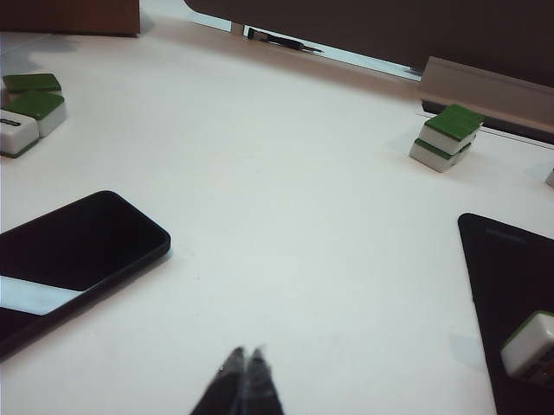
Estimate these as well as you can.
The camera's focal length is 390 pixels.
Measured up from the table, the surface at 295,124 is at 0.0 cm.
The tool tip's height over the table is 12.0 cm.
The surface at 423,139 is 2.6 cm above the table.
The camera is 20.9 cm above the table.
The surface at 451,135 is 4.4 cm above the table.
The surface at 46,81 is 2.4 cm above the table.
